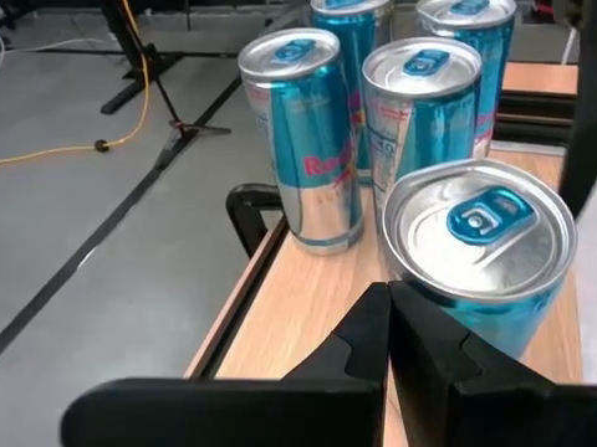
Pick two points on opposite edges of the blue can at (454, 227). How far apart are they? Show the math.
Actual span: about 5.4 cm
Edge pixels: (390, 190), (559, 288)
Apparent span = sqrt((559 - 390)^2 + (288 - 190)^2) = 195 px
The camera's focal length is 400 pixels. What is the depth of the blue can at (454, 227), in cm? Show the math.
Depth = focal length * actual span / apparent span = 400 * 5.4 / 195 = 11.1 cm
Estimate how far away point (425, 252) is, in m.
0.109
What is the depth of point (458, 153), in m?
0.183
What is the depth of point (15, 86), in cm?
269.6
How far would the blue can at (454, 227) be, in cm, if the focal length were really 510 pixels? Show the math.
Depth = focal length * actual span / apparent span = 510 * 5.4 / 195 = 14.1 cm
